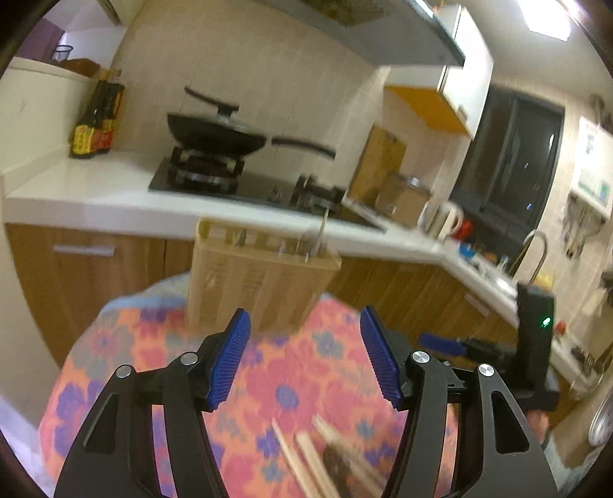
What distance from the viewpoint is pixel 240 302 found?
28.1cm

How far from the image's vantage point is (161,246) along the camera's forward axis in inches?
14.66

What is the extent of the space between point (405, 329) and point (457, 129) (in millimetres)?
1211

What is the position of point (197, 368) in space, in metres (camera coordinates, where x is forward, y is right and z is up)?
(0.071, -0.039, -0.041)

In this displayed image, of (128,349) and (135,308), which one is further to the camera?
(135,308)

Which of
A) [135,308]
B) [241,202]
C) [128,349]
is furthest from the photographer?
[241,202]

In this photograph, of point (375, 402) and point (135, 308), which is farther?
point (375, 402)

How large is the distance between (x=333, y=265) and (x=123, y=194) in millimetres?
391

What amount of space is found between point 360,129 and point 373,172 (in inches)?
10.39

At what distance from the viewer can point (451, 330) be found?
89.5 cm

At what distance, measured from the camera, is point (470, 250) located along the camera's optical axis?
45.58 inches

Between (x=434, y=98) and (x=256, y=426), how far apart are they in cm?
134.8

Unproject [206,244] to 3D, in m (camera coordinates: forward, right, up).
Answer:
(0.230, -0.104, 0.009)

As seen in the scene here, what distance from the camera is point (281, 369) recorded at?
296mm

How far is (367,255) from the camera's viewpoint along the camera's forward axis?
654 millimetres

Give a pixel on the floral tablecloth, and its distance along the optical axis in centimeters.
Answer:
(153, 344), 23.7 centimeters

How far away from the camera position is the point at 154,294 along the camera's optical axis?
0.307 meters

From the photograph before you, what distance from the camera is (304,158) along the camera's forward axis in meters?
1.047
